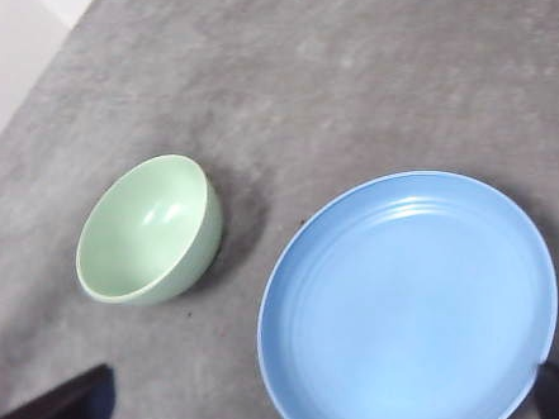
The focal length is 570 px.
the surface at (444, 271) z distance from camera (millimetres) = 375
the blue plate seen at (406, 317) distance from the green bowl seen at (151, 228) (millimetres) = 281
viewer distance to the green bowl seen at (151, 228) (millimetres) = 555
the surface at (13, 285) camera distance (millimetres) = 621
